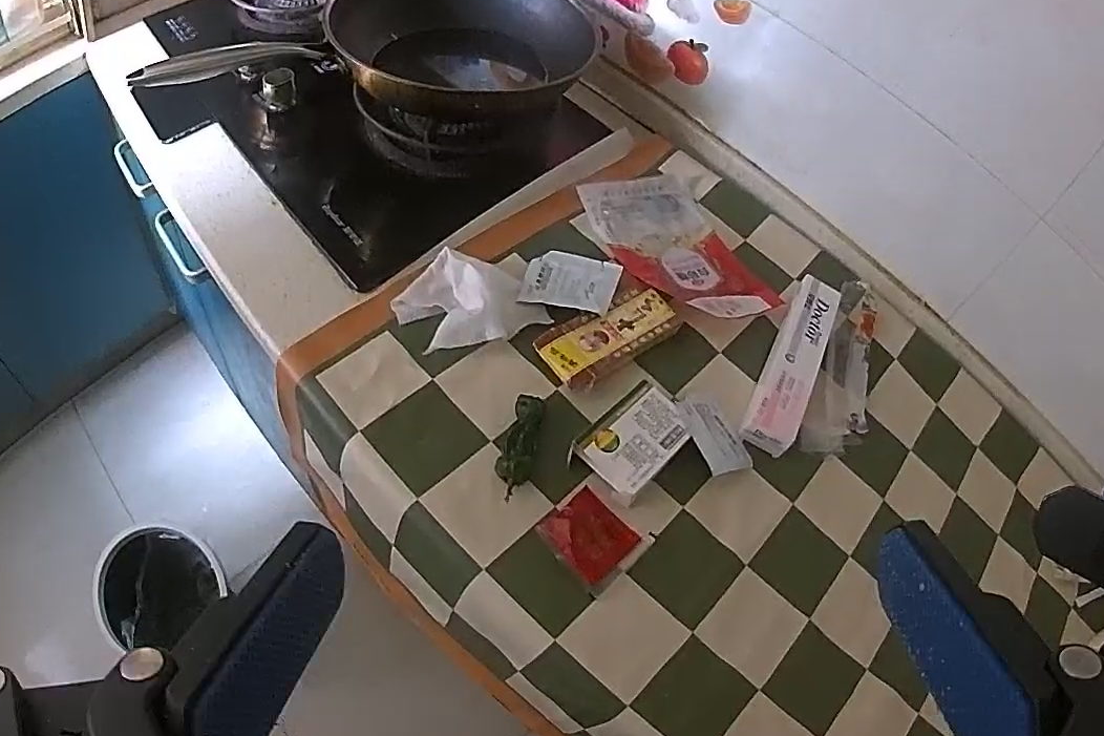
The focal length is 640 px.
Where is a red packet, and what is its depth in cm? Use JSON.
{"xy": [590, 534], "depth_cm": 50.0}
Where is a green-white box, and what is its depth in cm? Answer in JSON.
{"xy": [638, 443], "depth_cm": 54.7}
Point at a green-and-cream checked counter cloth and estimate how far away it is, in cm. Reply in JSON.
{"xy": [709, 600], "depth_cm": 49.7}
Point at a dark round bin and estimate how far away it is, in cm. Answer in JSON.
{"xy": [157, 585], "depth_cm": 84.0}
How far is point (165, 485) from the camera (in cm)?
106.0
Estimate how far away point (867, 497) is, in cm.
59.4
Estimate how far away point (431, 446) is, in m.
0.512
